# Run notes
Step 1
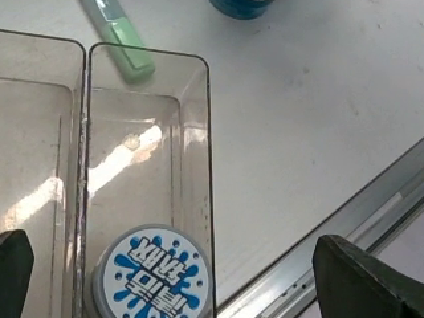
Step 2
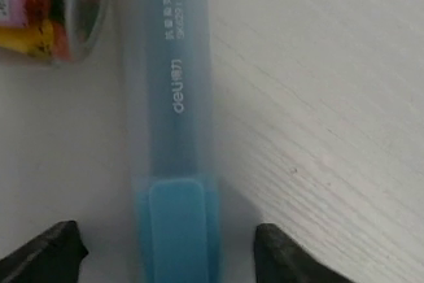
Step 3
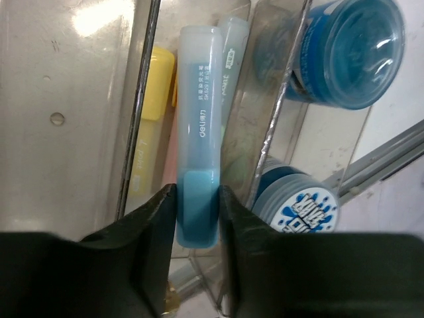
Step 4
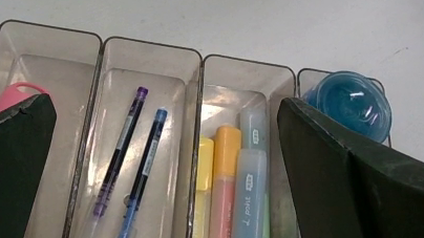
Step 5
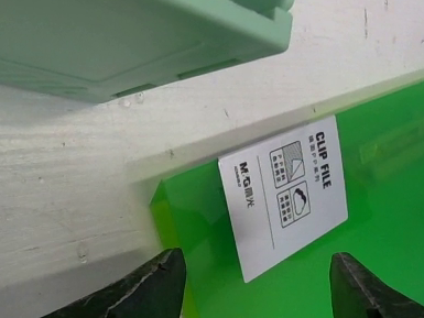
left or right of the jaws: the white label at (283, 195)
Right.

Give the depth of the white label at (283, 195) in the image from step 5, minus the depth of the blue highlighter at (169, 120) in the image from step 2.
4.8 centimetres.

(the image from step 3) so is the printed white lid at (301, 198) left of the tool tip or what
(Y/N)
N.

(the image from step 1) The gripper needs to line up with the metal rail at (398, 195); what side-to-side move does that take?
Right by 18.1 centimetres.

